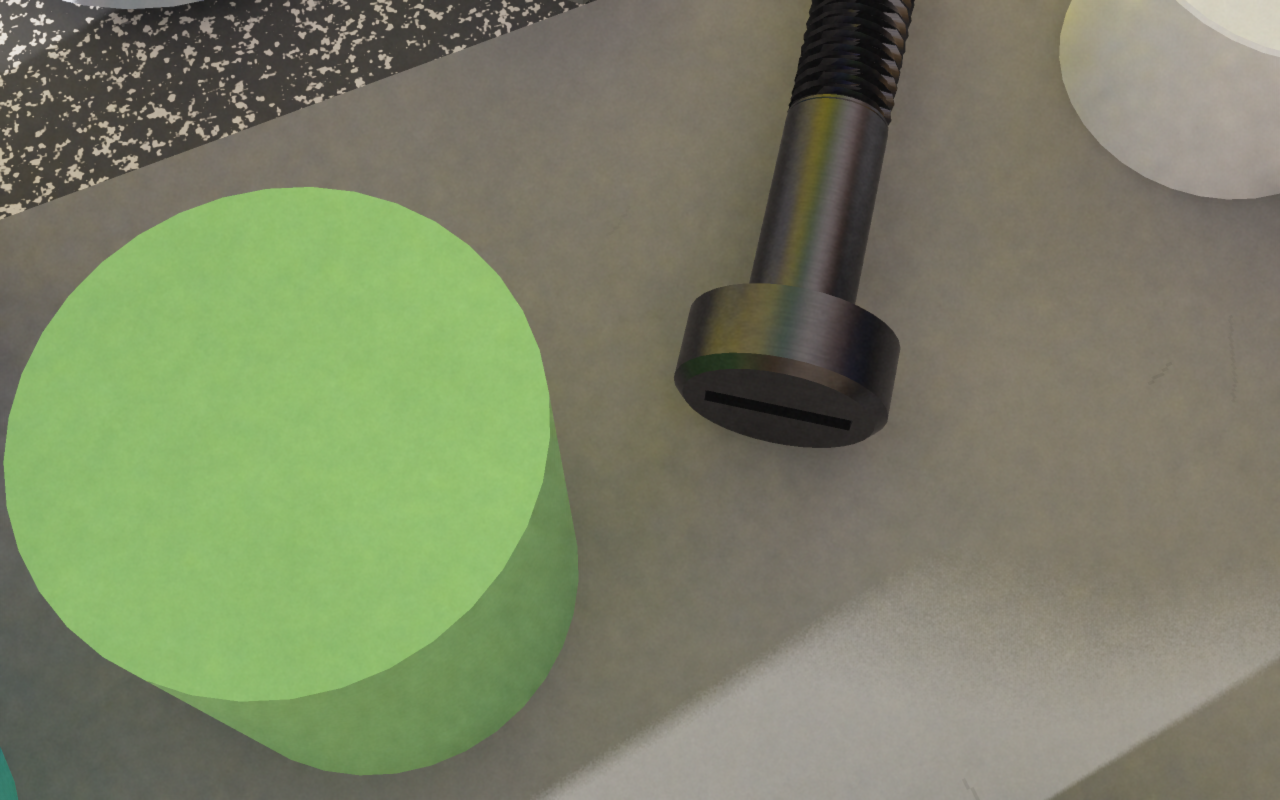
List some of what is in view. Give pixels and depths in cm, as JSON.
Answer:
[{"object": "cylinder", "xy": [301, 478], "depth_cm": 15.2}]

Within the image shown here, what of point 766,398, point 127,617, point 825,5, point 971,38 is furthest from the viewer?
point 971,38

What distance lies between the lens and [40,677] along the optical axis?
0.207 meters

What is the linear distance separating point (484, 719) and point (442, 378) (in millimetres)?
57

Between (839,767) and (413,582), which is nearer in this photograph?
(413,582)

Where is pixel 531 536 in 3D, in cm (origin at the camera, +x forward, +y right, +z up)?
(15.4, -1.1, -1.4)

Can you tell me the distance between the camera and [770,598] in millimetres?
210

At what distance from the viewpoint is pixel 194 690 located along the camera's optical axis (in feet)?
0.473

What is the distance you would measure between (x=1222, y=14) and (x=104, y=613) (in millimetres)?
161

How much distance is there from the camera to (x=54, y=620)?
0.689ft

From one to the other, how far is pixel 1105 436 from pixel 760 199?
2.54 inches

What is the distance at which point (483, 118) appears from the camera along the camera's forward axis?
0.239m

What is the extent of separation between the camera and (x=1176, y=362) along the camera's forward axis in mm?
223

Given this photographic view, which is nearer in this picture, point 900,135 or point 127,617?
point 127,617

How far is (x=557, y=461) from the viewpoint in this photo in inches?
6.56

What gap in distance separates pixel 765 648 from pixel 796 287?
5.2 cm

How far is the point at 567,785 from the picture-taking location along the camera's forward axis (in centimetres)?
20.1

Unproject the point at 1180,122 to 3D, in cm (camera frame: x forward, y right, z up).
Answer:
(21.8, 8.1, 4.1)
